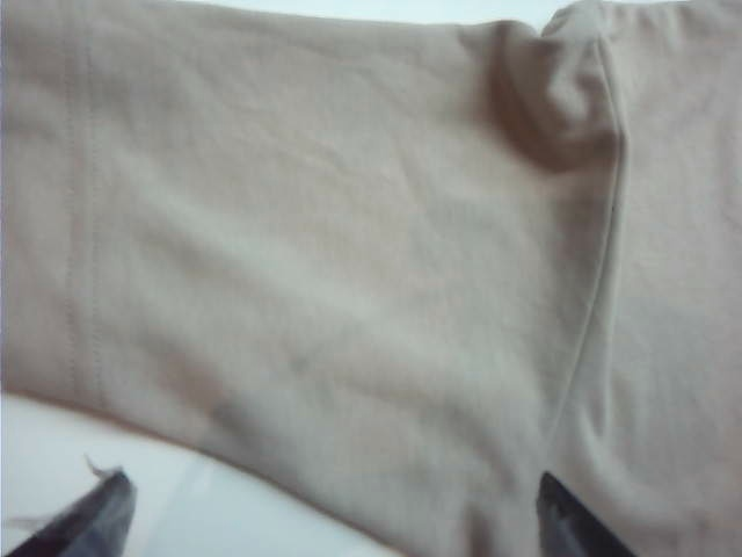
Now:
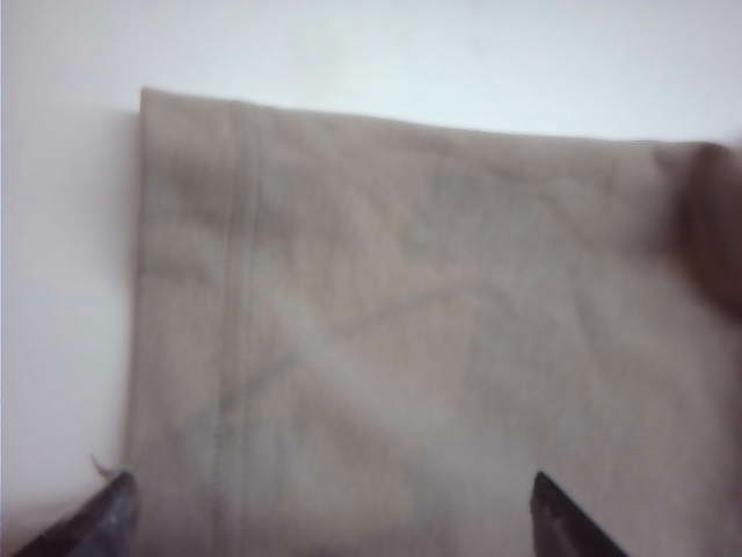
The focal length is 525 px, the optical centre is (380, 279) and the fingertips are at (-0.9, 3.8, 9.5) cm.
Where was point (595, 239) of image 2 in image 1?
[412, 106]
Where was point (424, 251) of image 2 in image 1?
[257, 116]
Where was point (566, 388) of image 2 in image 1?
[399, 230]
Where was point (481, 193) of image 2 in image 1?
[303, 66]
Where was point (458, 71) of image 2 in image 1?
out of view
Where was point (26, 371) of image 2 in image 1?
out of view
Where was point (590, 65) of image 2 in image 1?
out of view
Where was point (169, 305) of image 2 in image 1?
[22, 159]
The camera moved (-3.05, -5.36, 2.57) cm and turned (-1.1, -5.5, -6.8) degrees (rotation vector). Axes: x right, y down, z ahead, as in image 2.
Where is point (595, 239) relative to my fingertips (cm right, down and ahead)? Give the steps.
Match in image 1: (412, 106)
Lens distortion: small
Without the rotation = (412, 106) rotated by (1.1, 5.5, 6.8) degrees = (485, 101)
Parallax in y = 101 − 239 = -138 px
Pixels from centre = 101 − 279 = -178 px
Depth = (focal length × move down − pixels from centre × move ahead) / parallax = (525 × (-5.36) − (-178) × 2.57) / (-138) = (-2814 − (-457.46)) / (-138) = -2356.54 / (-138) = 17.1 cm
Right of the camera = (x − centre x) × depth / focal length = (595 − 380) × 17.1 / 525 = 7.0 cm
Down from the camera = (y − centre y) × depth / focal length = (239 − 279) × 17.1 / 525 = -1.3 cm
From the fingertips = (right, down, depth) − fingertips = (7.0, -1.3, 17.1) − (-0.9, 3.8, 9.5) = (7.9, -5.1, 7.6) cm
Is that point where the fingertips would close? no
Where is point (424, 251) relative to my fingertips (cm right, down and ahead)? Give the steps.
Match in image 1: (257, 116)
Lens distortion: small
Without the rotation = (257, 116) rotated by (1.1, 5.5, 6.8) degrees = (329, 97)
Parallax in y = 97 − 251 = -154 px
Pixels from centre = 97 − 279 = -182 px
Depth = (focal length × move down − pixels from centre × move ahead) / parallax = (525 × (-5.36) − (-182) × 2.57) / (-154) = (-2814 − (-467.74)) / (-154) = -2346.26 / (-154) = 15.2 cm
Right of the camera = (x − centre x) × depth / focal length = (424 − 380) × 15.2 / 525 = 1.3 cm
Down from the camera = (y − centre y) × depth / focal length = (251 − 279) × 15.2 / 525 = -0.8 cm
From the fingertips = (right, down, depth) − fingertips = (1.3, -0.8, 15.2) − (-0.9, 3.8, 9.5) = (2.2, -4.6, 5.7) cm
Is that point where the fingertips would close? no
